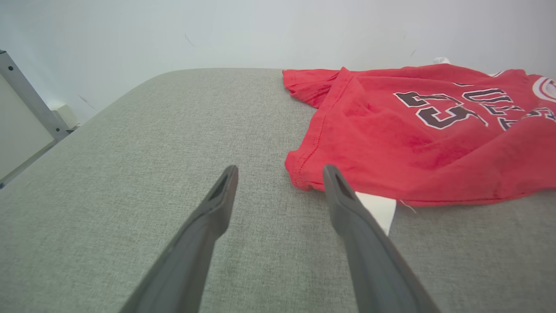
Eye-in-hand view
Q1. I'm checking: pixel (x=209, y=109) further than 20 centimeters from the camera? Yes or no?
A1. Yes.

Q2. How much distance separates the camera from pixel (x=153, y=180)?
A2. 19.2 centimeters.

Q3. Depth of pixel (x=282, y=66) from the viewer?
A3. 56.3 centimeters.

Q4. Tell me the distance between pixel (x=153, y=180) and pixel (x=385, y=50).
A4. 59.3 centimeters.

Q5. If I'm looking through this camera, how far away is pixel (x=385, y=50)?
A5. 51.7 centimeters.

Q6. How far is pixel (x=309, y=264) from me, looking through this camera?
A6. 14.0 centimeters.

